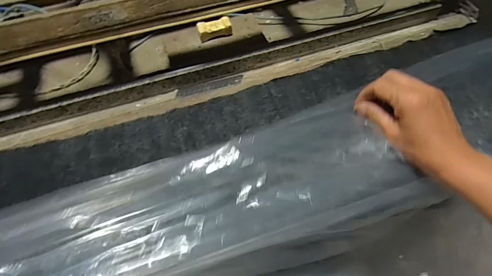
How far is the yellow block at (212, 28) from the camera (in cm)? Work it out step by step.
Endpoints: (198, 33), (231, 24)
Physical size ~ 5.1 cm
Size in the image = sqrt((231 - 198)**2 + (33 - 24)**2) = 34 px
Focal length ~ 290 px
Depth = focal length * physical size / size in the image = 290 * 5.1 / 34 = 43.5 cm
